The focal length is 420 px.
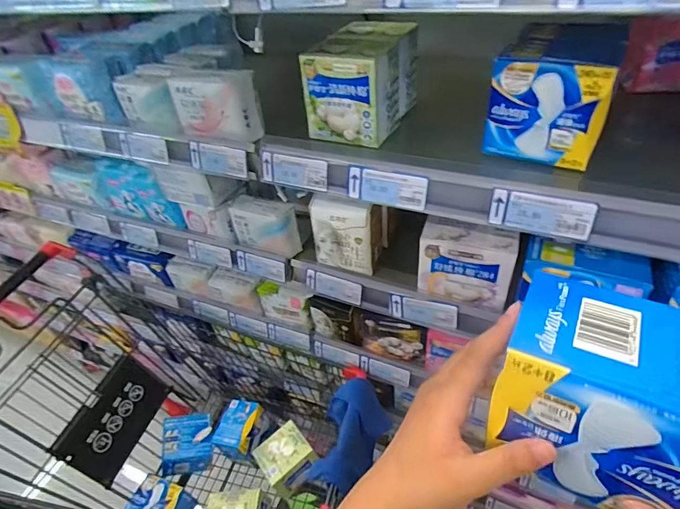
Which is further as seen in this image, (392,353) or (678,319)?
(392,353)

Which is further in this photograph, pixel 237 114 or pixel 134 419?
pixel 134 419

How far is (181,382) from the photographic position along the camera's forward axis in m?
1.124

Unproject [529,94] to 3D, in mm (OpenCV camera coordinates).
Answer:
(190, -161, 425)

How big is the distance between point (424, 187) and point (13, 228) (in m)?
1.119

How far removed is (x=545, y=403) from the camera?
0.725 feet

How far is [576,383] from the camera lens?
0.206m

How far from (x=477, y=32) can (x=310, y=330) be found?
617mm

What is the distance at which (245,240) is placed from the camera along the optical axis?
2.330 feet

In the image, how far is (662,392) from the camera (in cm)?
19.5

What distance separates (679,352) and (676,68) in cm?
53.2

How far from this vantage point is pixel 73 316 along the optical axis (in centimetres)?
97.5

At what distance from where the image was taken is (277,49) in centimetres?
85.0

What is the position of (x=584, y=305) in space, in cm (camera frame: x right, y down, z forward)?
(13.8, 2.9, 23.9)

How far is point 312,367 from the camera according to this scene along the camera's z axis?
0.913 metres

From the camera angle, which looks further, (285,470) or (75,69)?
(285,470)

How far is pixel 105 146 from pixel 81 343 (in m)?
1.334

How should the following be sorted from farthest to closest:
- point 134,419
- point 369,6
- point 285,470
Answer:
point 134,419
point 285,470
point 369,6

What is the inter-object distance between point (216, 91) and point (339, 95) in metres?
0.157

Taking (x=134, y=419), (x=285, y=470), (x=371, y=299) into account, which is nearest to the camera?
(x=371, y=299)

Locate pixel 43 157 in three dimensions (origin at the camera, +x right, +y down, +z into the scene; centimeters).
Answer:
(-61.5, -20.2, 87.6)

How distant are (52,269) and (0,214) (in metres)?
0.289

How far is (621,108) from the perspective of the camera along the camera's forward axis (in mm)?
610
